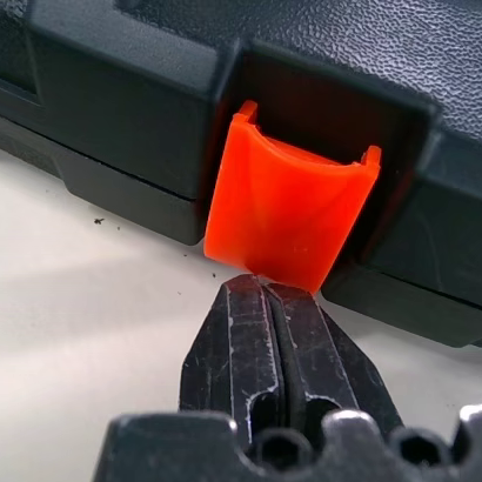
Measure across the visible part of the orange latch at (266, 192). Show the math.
True size ≈ 2.6 cm
Endpoints: (219, 175), (353, 224)
Apparent size = sqrt((353 - 219)^2 + (224 - 175)^2) = 143 px
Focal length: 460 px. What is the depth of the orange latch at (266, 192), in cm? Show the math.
Depth = focal length * true size / apparent size = 460 * 2.6 / 143 = 8.4 cm
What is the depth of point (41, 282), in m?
0.13
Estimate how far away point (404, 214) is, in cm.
8.1
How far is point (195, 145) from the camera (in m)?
0.09
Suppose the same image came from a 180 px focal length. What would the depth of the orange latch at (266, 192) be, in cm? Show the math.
Depth = focal length * true size / apparent size = 180 * 2.6 / 143 = 3.3 cm
